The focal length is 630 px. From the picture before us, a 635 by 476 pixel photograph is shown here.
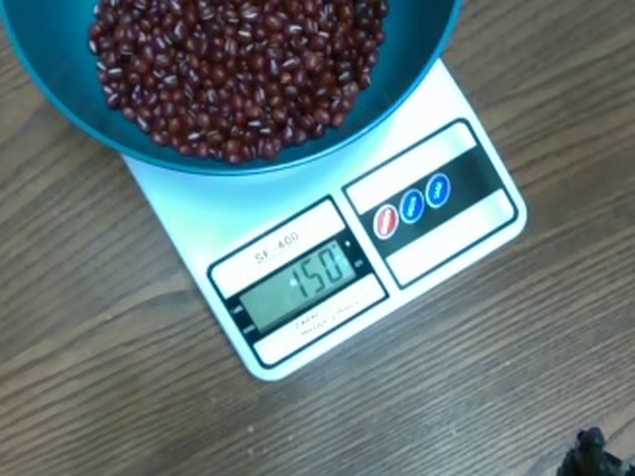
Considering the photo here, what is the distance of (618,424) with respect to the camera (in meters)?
0.32

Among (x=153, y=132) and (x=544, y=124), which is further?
(x=544, y=124)

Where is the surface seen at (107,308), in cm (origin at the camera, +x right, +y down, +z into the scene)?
(-10.3, 3.5, 30.1)

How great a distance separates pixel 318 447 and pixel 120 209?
5.96 inches

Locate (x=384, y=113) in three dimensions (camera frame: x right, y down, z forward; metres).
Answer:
(0.022, -0.042, 0.219)

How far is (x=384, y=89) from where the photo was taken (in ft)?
0.84

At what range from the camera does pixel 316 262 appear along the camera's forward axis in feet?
0.97

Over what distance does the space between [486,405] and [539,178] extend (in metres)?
0.12

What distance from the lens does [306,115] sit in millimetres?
266

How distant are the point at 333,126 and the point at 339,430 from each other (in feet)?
0.47

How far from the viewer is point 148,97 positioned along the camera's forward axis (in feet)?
0.85

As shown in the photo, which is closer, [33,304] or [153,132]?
[153,132]

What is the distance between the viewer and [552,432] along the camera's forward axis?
31.1cm

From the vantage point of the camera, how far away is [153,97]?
0.846ft

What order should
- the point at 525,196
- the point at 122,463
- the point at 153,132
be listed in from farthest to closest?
1. the point at 525,196
2. the point at 122,463
3. the point at 153,132

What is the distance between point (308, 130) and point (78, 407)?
17.2 cm

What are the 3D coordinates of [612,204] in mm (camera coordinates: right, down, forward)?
(147, -17, 327)

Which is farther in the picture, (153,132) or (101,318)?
(101,318)

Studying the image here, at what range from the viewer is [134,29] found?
0.862ft

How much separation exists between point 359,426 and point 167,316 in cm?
10.7

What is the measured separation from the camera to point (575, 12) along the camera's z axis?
33.7 cm

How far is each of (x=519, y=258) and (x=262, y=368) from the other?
0.14 metres

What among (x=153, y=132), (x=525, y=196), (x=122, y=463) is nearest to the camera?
(x=153, y=132)
